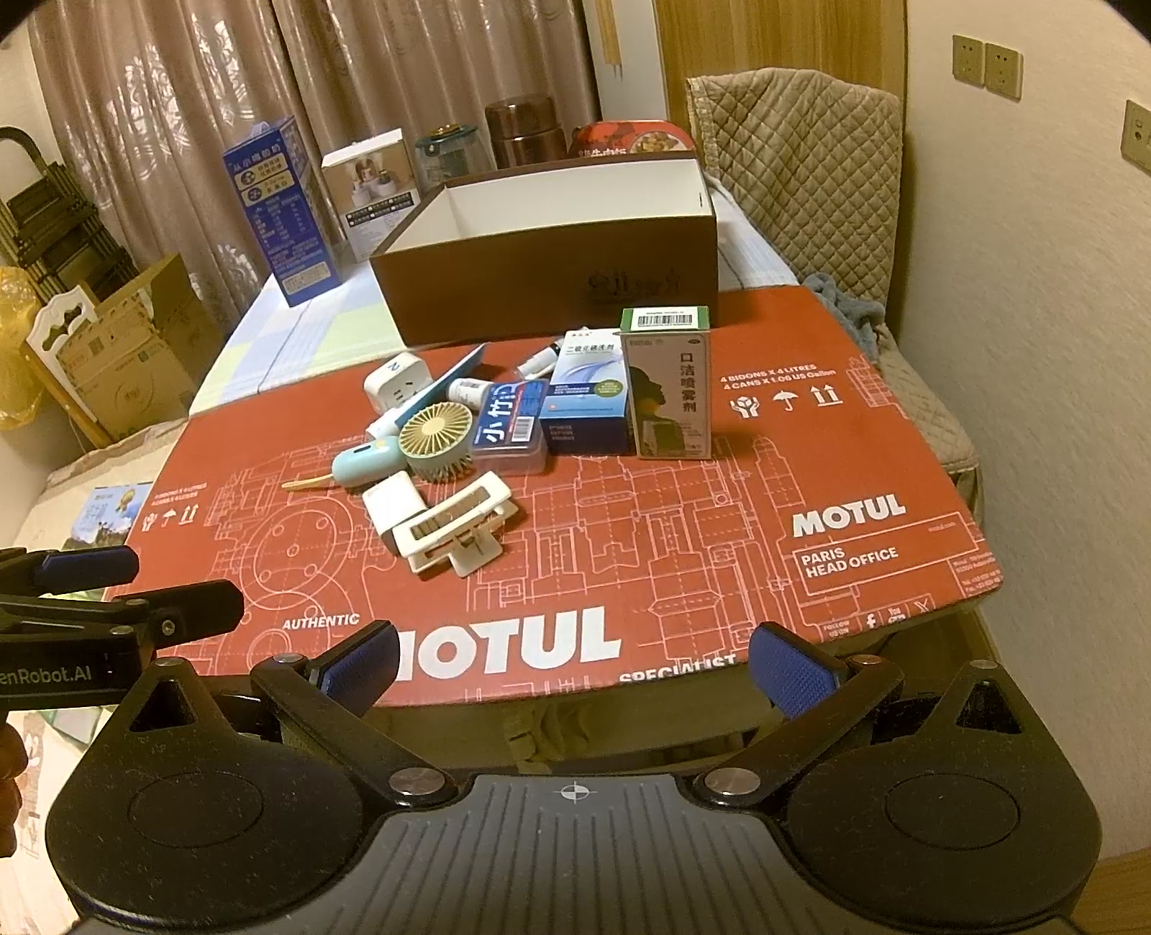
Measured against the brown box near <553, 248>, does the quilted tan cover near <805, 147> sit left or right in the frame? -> Right
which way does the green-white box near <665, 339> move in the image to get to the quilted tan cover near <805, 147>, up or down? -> Up
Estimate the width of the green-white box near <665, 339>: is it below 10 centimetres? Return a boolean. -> True
